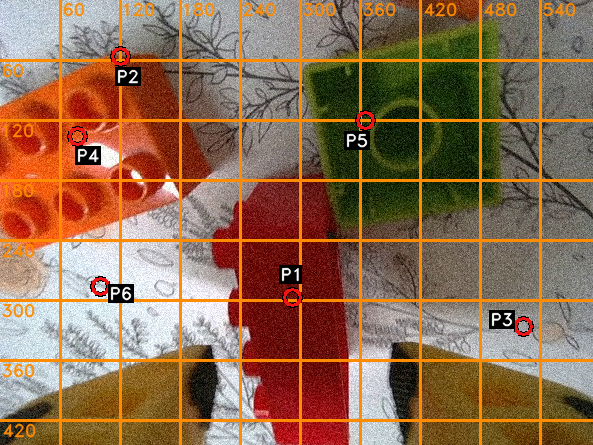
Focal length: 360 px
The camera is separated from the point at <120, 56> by 7.3 centimeters.
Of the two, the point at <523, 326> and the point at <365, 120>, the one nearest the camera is the point at <365, 120>.
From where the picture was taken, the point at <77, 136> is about 7.6 centimeters away.
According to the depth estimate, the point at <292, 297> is 7.3 centimeters from the camera.
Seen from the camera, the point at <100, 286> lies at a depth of 11.9 centimeters.
